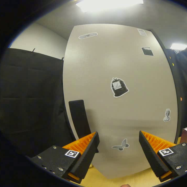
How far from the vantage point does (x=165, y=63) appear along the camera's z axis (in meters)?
0.205

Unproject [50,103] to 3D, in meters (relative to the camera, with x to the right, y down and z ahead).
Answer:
(-0.532, 0.126, 0.916)

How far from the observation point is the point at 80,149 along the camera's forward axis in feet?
0.307

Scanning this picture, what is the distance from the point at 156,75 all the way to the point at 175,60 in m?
1.179

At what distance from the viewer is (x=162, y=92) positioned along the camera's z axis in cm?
20.1

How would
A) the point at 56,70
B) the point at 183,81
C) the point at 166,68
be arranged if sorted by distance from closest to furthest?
1. the point at 166,68
2. the point at 183,81
3. the point at 56,70

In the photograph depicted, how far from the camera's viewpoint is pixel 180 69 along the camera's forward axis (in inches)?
25.49

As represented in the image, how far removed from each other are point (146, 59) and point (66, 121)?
3.480ft

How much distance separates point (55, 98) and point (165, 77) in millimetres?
1094

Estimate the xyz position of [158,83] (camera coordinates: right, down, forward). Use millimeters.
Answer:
(195, -41, 206)

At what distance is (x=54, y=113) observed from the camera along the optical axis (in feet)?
2.977

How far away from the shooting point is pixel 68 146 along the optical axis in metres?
0.095

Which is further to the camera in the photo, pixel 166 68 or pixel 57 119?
pixel 57 119

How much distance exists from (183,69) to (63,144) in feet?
6.204

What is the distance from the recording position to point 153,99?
0.668ft

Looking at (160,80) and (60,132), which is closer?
(160,80)

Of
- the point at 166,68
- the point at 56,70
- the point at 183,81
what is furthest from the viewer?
the point at 56,70

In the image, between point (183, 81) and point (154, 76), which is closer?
point (154, 76)

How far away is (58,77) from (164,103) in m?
1.236

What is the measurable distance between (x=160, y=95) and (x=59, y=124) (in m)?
1.022

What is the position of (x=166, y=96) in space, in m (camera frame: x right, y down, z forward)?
(0.227, 0.011, 0.196)

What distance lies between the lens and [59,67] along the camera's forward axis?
1190 mm

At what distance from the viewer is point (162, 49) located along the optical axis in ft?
0.695
